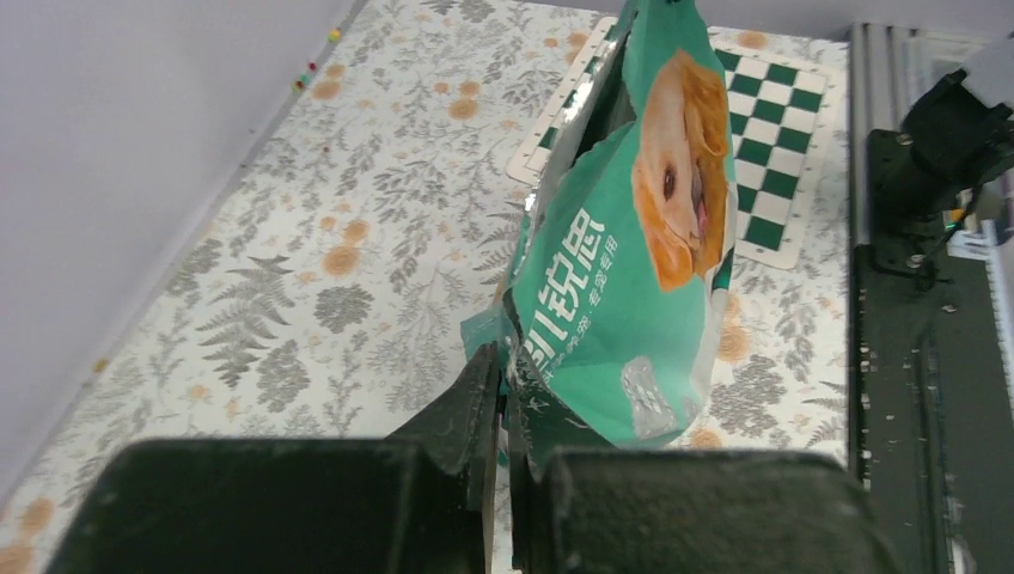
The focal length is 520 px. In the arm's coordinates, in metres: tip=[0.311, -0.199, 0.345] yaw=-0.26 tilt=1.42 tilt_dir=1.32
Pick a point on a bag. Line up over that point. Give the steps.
Bag: at (617, 278)
Where the gripper would land: (541, 518)
Gap right in the image: about 0.041 m
Gap up in the image: about 0.045 m
Image right, in the arm's axes = (cos(yaw), sin(yaw)) = (cos(-0.26), sin(-0.26)) = (0.966, -0.257)
Image up, in the arm's axes = (-sin(yaw), cos(yaw)) = (0.257, 0.966)
Move = gap right * image right + gap up * image up = 0.041 * (0.966, -0.257) + 0.045 * (0.257, 0.966) = (0.051, 0.033) m
Goal = tip + move = (0.311, -0.199) + (0.051, 0.033) = (0.362, -0.166) m
Length of the move = sqrt(0.051^2 + 0.033^2) = 0.061 m
Lined up before the move (within 0.02 m)? 0.061 >= 0.02, so no
